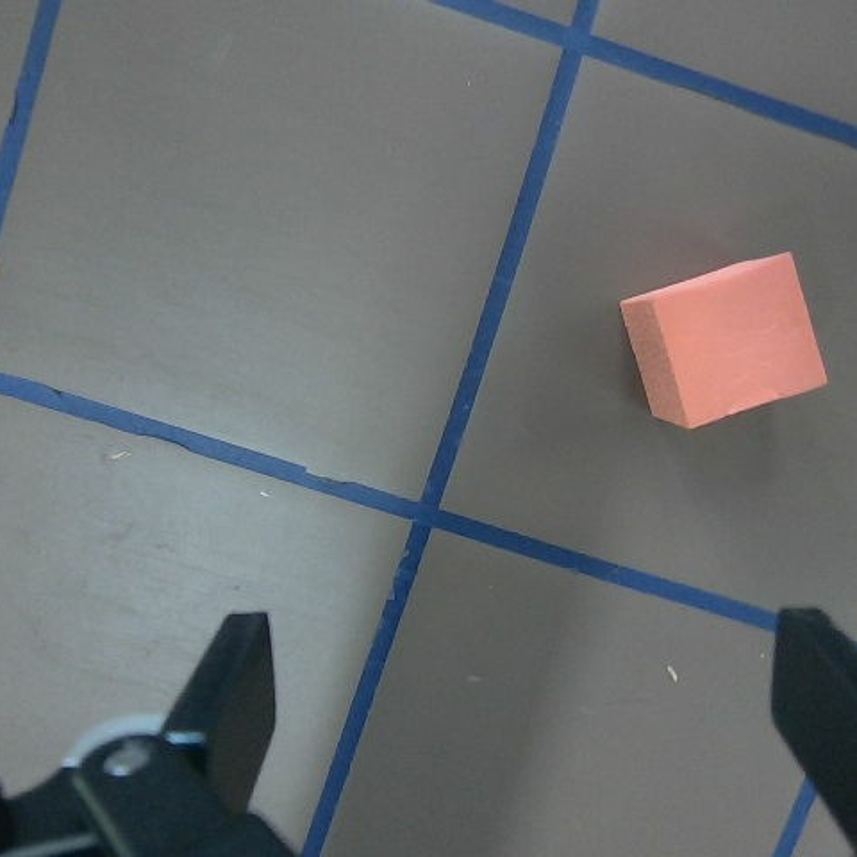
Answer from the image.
<question>check: width of the orange block < 4.4 inches? Yes or no?</question>
<answer>yes</answer>
